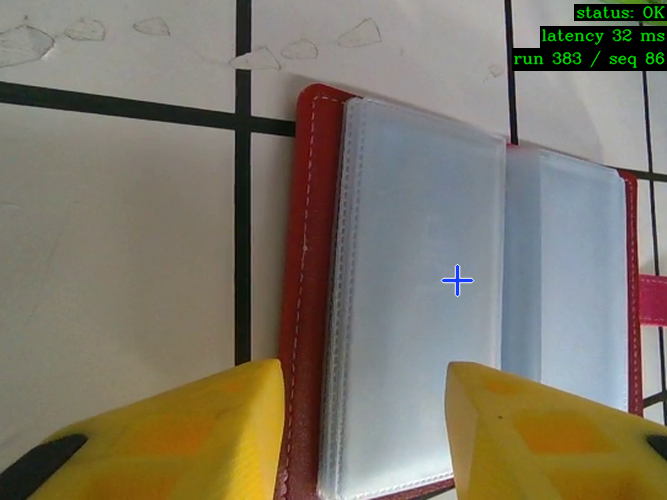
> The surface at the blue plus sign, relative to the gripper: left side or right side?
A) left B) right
B
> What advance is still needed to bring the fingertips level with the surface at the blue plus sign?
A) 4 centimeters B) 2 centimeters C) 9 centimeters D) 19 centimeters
A
